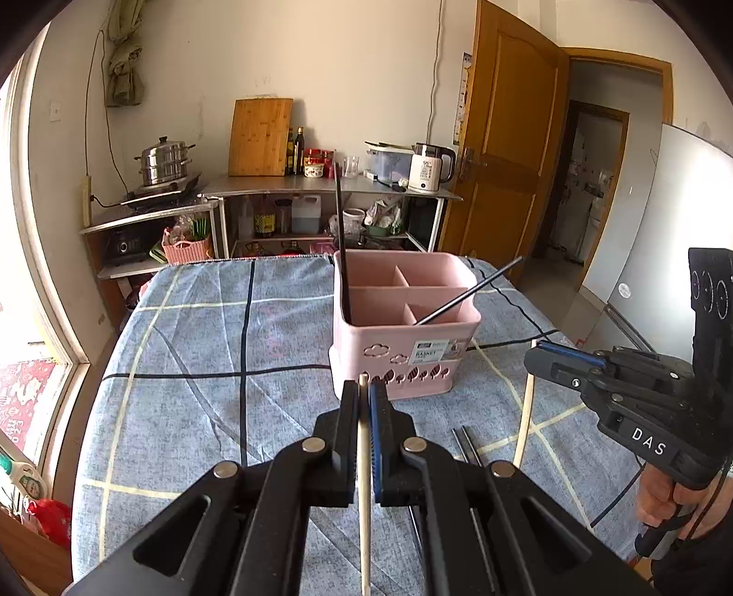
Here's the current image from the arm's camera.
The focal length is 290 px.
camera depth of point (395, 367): 11.5 inches
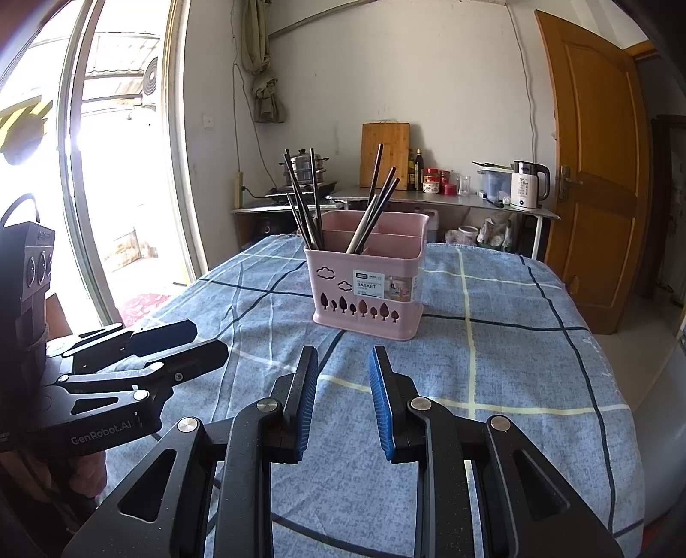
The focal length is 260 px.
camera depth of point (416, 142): 56.0 inches
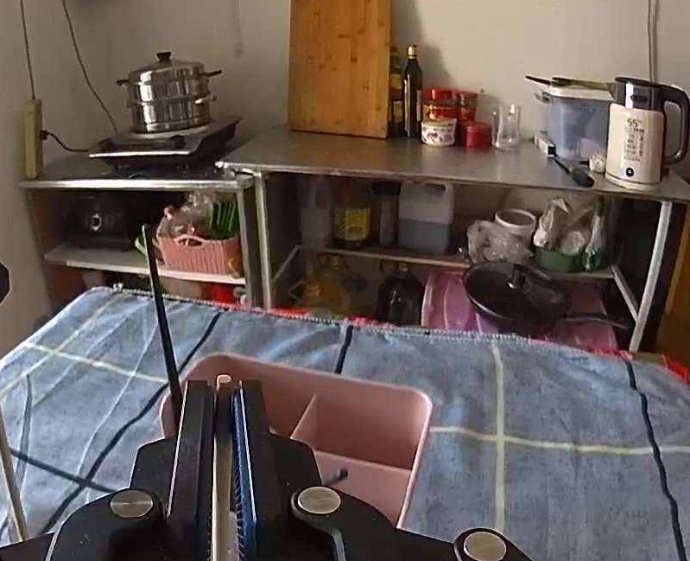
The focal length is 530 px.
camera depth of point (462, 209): 62.6 inches
